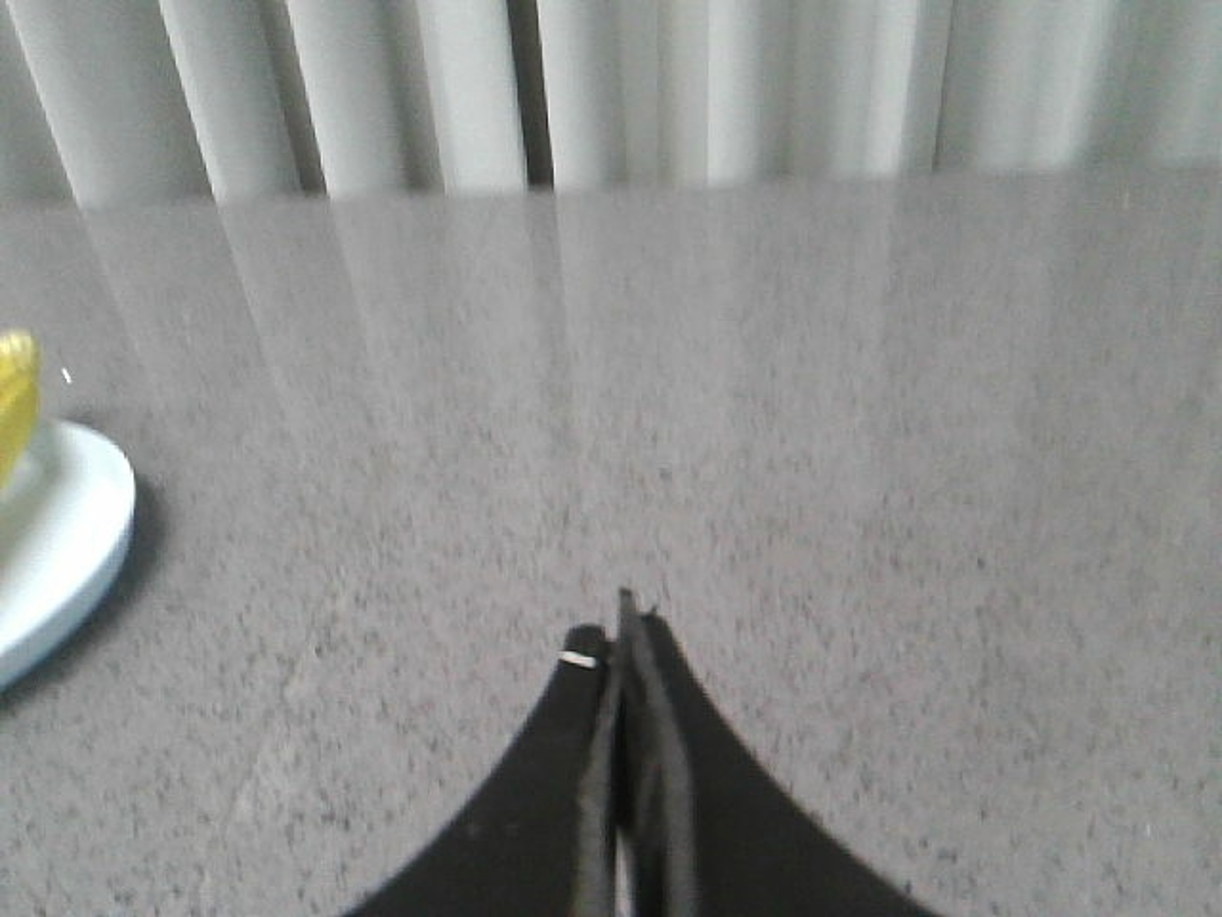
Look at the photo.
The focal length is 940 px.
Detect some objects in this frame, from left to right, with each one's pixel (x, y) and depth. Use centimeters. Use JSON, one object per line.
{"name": "white plate", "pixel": [67, 503], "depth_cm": 38.9}
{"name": "white vertical blind", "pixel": [104, 102], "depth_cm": 69.9}

